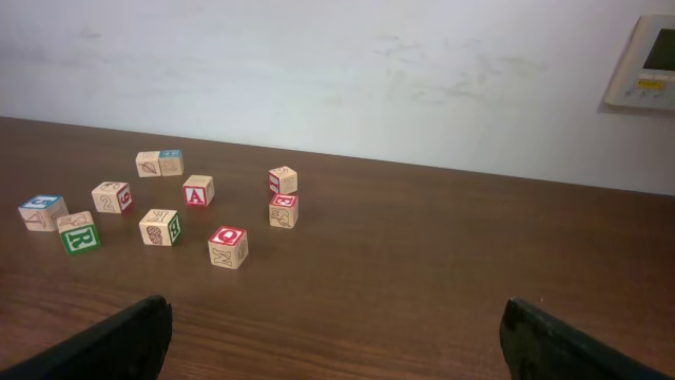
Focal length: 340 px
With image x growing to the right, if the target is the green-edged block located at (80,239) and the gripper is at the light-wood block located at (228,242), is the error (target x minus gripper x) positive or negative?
Negative.
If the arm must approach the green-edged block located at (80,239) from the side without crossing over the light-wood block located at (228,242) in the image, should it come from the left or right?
Left.
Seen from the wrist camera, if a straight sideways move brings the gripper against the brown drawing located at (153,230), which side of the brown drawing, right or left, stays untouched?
Left.
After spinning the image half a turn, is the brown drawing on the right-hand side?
Yes.
